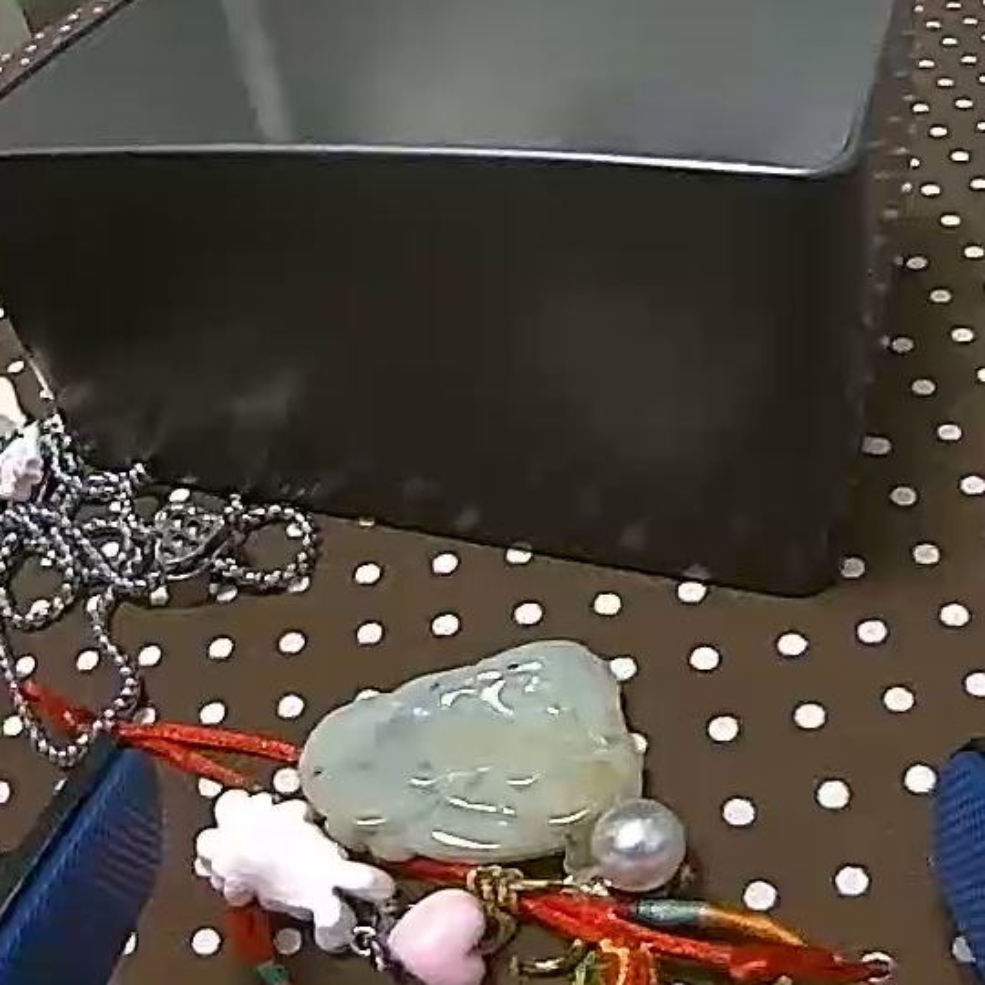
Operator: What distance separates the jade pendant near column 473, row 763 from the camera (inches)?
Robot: 5.4 inches
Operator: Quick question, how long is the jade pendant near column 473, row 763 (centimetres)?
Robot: 4.0 centimetres
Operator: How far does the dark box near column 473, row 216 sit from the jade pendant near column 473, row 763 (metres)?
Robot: 0.067 metres
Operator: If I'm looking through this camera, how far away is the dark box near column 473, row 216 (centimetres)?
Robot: 13.0 centimetres
